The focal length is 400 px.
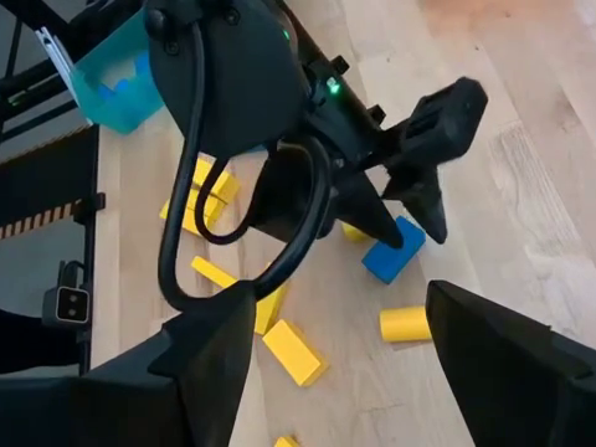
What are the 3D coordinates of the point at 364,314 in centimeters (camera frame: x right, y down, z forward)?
(6.6, 9.1, 39.7)

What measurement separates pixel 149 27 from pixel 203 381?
0.148 m

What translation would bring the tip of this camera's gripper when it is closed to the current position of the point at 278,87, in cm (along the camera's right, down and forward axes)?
(-2.1, -7.6, 6.0)

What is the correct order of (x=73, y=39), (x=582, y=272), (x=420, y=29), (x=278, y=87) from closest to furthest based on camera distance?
(x=278, y=87), (x=582, y=272), (x=420, y=29), (x=73, y=39)

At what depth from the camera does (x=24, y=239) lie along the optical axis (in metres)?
1.908

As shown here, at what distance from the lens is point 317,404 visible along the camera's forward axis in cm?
38.5

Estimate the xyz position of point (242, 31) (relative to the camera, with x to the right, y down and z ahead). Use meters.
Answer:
(-0.022, -0.077, 0.161)

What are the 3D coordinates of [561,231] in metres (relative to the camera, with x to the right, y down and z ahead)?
(0.240, 0.007, 0.356)

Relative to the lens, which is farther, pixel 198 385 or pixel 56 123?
pixel 56 123

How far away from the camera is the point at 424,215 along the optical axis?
0.273m

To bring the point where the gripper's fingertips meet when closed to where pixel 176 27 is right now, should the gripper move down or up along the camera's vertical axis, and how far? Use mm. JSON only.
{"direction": "up", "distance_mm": 98}

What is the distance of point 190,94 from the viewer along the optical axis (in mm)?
174

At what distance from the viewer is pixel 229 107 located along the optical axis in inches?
6.86

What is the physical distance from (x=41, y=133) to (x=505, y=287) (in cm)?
244.4

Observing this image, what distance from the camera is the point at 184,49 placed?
16.7cm

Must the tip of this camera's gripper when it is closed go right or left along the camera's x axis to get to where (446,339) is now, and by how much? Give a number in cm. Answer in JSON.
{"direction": "right", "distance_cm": 2.2}

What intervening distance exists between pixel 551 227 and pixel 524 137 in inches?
3.88

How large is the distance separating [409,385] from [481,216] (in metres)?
0.175

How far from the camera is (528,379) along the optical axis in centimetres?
6.5

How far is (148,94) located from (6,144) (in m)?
2.183

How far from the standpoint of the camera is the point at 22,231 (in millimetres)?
1931

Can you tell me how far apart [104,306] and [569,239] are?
0.531 meters

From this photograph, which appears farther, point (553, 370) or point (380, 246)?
point (380, 246)

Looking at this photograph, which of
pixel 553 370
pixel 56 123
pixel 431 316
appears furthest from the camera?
pixel 56 123

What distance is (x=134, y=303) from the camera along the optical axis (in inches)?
19.98

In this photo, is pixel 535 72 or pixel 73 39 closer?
pixel 535 72

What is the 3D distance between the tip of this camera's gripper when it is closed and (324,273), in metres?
0.321
